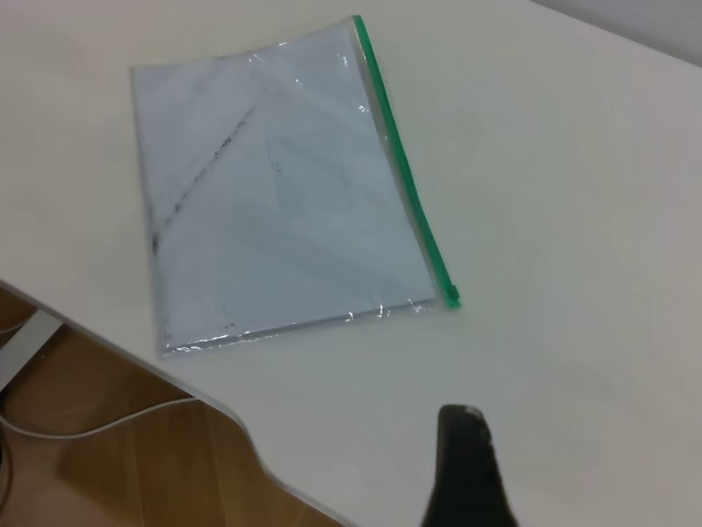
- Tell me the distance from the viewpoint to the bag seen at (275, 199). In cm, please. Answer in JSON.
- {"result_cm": 58.9}
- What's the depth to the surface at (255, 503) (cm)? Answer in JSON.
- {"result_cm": 126.3}
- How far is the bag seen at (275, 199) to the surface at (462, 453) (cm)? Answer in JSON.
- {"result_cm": 49.9}
